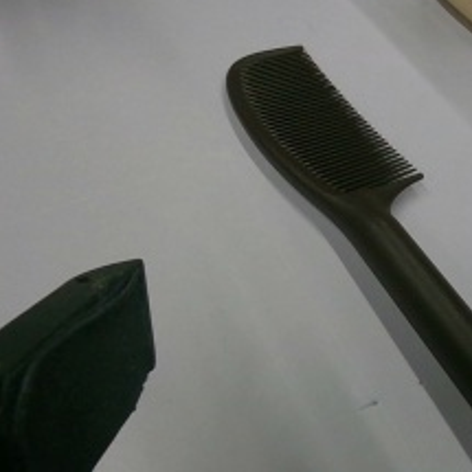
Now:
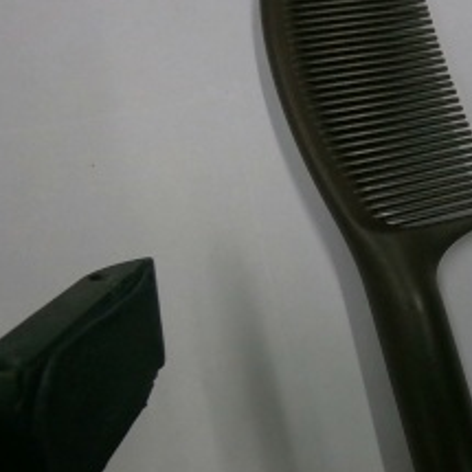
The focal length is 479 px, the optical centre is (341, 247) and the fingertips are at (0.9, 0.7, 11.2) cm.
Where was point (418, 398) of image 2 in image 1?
[405, 280]
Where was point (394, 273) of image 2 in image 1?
[360, 212]
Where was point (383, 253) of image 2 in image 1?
[348, 204]
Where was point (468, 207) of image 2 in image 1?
[397, 175]
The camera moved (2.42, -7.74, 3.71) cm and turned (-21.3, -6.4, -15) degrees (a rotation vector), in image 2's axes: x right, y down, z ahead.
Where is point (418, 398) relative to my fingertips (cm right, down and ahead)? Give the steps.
In image 1: (405, 280)
Lens distortion: small
Without the rotation = (405, 280) rotated by (21.3, 6.4, 15) degrees = (477, 122)
Shift in y = 122 - 398 = -276 px
Pixels from centre = 122 - 247 = -125 px
Depth = (focal length * move down - pixels from centre * move ahead) / shift = (479 * (-7.74) - (-125) * 3.71) / (-276) = (-3707.46 - (-463.75)) / (-276) = -3243.71 / (-276) = 11.8 cm
Right of the camera = (x - centre x) * depth / focal length = (418 - 341) * 11.8 / 479 = 1.9 cm
Down from the camera = (y - centre y) * depth / focal length = (398 - 247) * 11.8 / 479 = 3.7 cm
Offset = (right, down, depth) - fingertips = (1.9, 3.7, 11.8) - (0.9, 0.7, 11.2) = (1.0, 3.0, 0.6) cm
Between the fingers? no
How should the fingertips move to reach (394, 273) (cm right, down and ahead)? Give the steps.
In image 1: (360, 212)
Lens distortion: small
Without the rotation = (360, 212) rotated by (21.3, 6.4, 15) degrees = (453, 34)
Shift in y = 34 - 273 = -239 px
Pixels from centre = 34 - 247 = -213 px
Depth = (focal length * move down - pixels from centre * move ahead) / shift = (479 * (-7.74) - (-213) * 3.71) / (-239) = (-3707.46 - (-790.23)) / (-239) = -2917.23 / (-239) = 12.2 cm
Right of the camera = (x - centre x) * depth / focal length = (394 - 341) * 12.2 / 479 = 1.3 cm
Down from the camera = (y - centre y) * depth / focal length = (273 - 247) * 12.2 / 479 = 0.7 cm
Offset = (right, down, depth) - fingertips = (1.3, 0.7, 12.2) - (0.9, 0.7, 11.2) = (0.4, 0.0, 1.0) cm
Between the fingers? maybe
